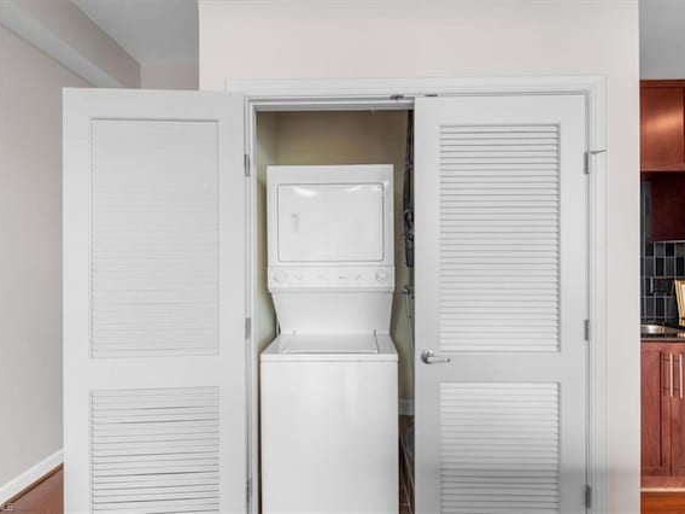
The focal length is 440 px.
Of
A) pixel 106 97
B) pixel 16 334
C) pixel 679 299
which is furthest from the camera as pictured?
pixel 679 299

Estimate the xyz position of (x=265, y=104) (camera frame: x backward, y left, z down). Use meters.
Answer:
(-2.16, 0.37, -0.74)

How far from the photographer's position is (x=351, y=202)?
8.63ft

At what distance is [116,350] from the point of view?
6.33 feet

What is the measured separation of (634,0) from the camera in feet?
6.72

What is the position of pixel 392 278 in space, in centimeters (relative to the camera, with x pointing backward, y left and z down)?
(-264, -30, 13)

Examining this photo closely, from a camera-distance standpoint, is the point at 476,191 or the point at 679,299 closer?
the point at 476,191

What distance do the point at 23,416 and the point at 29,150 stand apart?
5.09 ft

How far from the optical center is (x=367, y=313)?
9.04 ft

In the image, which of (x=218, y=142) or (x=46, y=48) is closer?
(x=218, y=142)

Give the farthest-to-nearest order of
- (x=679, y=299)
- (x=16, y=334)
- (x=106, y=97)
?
1. (x=679, y=299)
2. (x=16, y=334)
3. (x=106, y=97)

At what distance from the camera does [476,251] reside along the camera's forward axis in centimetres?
203

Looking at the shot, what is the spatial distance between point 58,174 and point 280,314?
1.72 meters

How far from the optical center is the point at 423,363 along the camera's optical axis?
205 centimetres

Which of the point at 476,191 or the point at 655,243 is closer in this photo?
the point at 476,191

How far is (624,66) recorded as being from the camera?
206 centimetres

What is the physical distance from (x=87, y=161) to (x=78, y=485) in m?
1.39

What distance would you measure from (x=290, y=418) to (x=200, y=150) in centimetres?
131

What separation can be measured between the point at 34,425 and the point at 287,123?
2.51 m

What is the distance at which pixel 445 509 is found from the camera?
2.05 meters

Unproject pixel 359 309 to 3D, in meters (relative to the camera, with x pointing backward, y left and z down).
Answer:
(-2.74, -0.11, 0.32)

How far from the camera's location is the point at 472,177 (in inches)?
80.0

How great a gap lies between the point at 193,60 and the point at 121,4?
81 cm
